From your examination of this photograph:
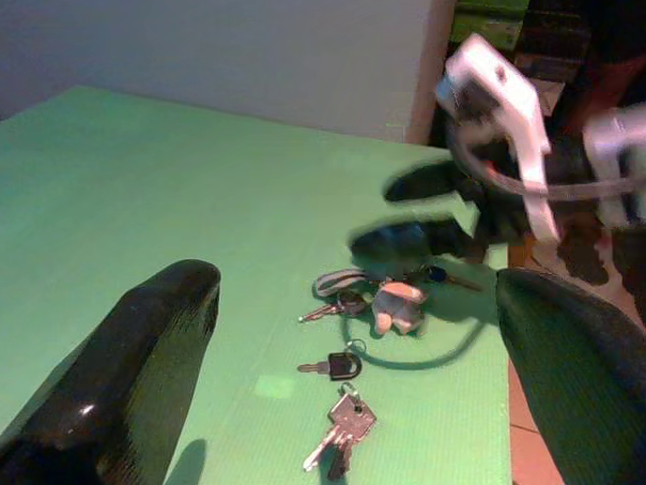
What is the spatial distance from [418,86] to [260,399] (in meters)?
0.394

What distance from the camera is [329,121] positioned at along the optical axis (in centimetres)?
55.6

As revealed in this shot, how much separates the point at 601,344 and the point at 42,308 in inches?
13.50

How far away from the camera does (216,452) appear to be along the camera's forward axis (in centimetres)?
23.8

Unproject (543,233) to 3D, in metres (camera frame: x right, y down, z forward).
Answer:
(0.120, -0.004, 0.236)

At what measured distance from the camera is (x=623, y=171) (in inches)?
8.62

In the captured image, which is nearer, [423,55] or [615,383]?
[615,383]

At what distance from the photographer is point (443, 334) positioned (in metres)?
0.301

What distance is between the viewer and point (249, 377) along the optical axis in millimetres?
273

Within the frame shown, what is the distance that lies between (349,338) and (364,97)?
33.1 centimetres

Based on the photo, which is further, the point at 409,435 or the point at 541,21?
the point at 541,21

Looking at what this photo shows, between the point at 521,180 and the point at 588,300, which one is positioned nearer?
the point at 588,300

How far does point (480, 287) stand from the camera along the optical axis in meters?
0.340

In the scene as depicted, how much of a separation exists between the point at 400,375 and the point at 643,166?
0.176 metres

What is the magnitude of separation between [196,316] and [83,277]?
0.291 m

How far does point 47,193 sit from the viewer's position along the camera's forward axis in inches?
15.99

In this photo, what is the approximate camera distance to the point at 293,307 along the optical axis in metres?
0.315

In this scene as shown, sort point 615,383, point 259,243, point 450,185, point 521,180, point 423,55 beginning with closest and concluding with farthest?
point 615,383
point 521,180
point 450,185
point 259,243
point 423,55

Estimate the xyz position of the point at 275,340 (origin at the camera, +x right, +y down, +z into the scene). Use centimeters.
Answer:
(-3.2, 6.7, 29.3)

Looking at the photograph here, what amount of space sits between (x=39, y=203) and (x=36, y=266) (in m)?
0.085

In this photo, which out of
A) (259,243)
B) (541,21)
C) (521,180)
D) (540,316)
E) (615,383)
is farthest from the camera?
(541,21)

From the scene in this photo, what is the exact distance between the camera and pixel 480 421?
0.845ft

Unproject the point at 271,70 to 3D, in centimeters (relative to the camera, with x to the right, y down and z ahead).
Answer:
(-6.3, -21.0, 53.2)
